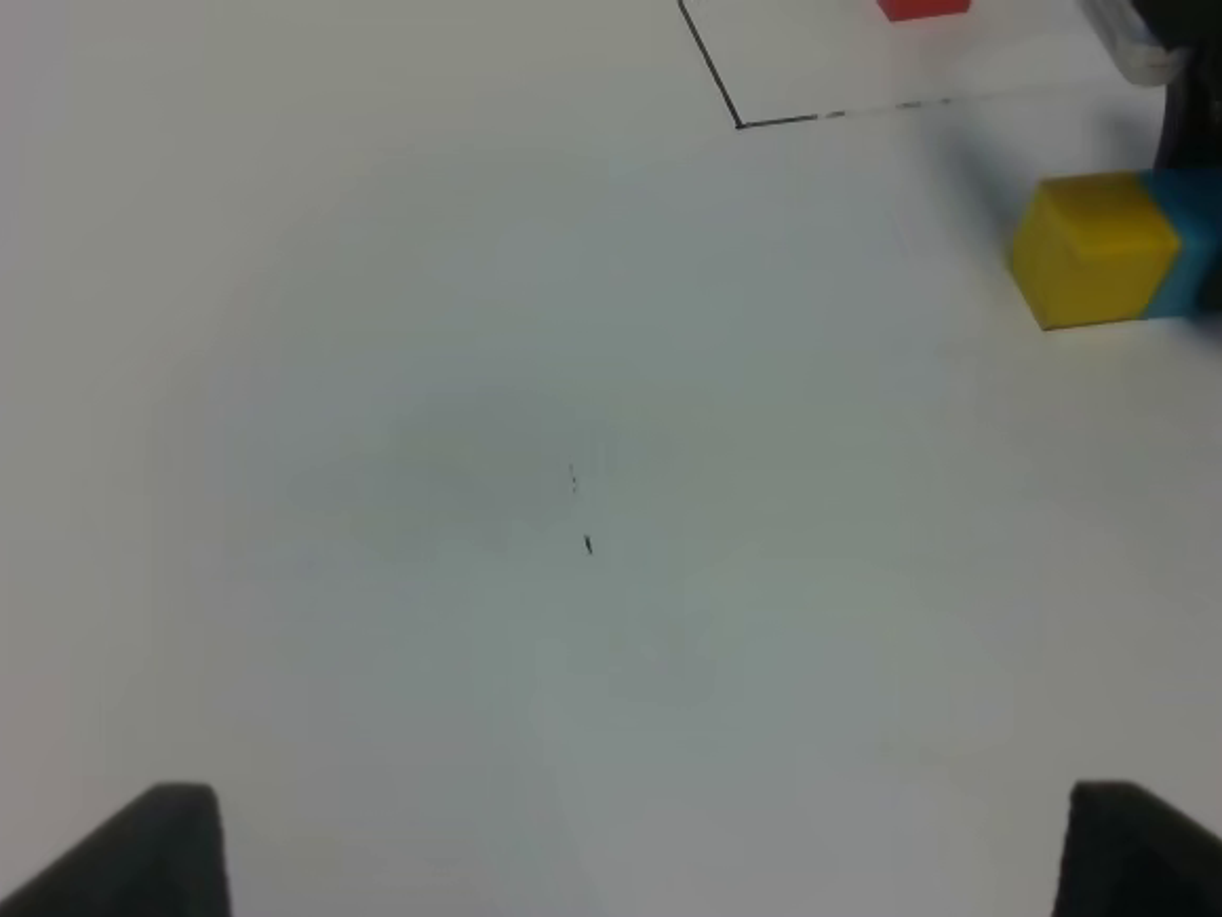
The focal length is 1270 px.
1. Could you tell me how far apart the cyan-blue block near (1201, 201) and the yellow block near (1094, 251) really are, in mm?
50
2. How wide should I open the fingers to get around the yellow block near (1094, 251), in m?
0.058
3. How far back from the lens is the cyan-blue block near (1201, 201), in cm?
45.8
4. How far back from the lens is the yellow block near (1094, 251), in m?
0.444
